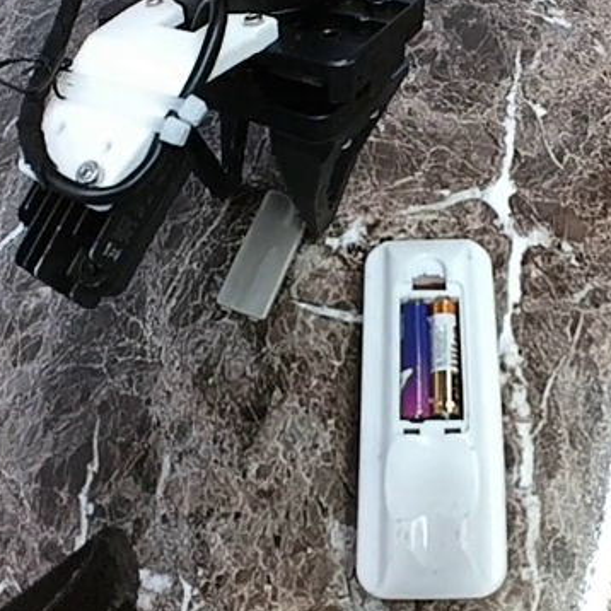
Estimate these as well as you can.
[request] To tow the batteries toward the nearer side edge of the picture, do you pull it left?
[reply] no
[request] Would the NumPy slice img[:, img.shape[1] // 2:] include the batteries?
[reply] yes
